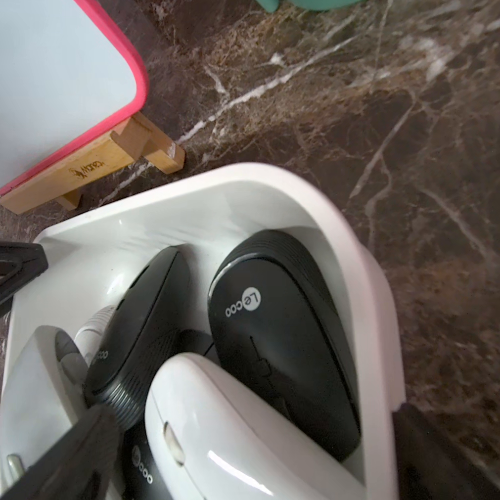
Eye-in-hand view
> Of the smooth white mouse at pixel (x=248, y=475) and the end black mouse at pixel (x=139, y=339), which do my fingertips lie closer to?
smooth white mouse
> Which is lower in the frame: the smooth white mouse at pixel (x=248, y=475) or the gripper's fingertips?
the smooth white mouse at pixel (x=248, y=475)
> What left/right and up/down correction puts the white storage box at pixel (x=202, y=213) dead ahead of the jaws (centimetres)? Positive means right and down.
-2.1, -2.8
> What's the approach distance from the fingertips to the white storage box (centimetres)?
7.8
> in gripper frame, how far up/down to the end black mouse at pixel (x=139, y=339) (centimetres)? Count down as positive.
2.7
